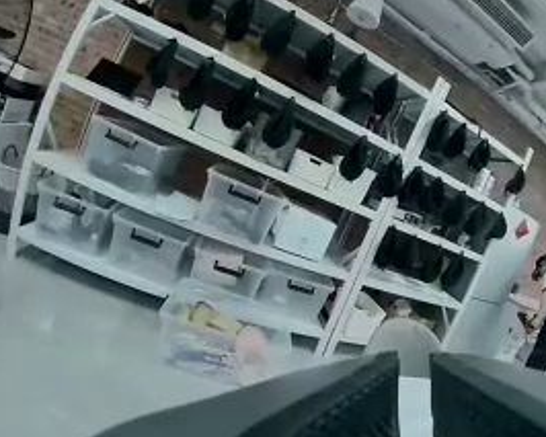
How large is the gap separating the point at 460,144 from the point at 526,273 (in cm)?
294.9

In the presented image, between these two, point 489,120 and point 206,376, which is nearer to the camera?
point 206,376

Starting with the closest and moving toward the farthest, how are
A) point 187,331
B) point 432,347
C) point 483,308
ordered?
point 432,347 → point 187,331 → point 483,308

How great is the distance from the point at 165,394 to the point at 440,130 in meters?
2.357

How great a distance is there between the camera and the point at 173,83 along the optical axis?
212.3 centimetres

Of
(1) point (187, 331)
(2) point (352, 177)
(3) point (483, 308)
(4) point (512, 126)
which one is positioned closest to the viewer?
(1) point (187, 331)

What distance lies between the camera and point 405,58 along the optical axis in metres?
2.672

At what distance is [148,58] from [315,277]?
2199 millimetres

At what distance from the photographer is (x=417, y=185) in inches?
80.35

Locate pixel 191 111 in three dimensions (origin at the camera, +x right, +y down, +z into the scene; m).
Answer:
(-0.503, -0.613, 1.910)

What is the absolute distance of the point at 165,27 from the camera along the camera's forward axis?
1.769 metres

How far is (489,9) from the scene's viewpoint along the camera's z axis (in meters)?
1.695

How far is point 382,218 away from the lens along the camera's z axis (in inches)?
82.90

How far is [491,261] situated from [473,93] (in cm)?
193.9

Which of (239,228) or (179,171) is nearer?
(239,228)

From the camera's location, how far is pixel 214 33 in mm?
2027

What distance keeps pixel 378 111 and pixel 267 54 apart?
31.65 inches

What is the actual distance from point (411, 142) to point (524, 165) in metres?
1.224

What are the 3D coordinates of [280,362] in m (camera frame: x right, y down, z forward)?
(0.000, 0.802, 1.745)

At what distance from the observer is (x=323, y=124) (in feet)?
7.702

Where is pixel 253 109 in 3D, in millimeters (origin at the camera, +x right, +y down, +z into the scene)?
(-142, -647, 1907)

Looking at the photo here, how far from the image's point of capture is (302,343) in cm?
245.8
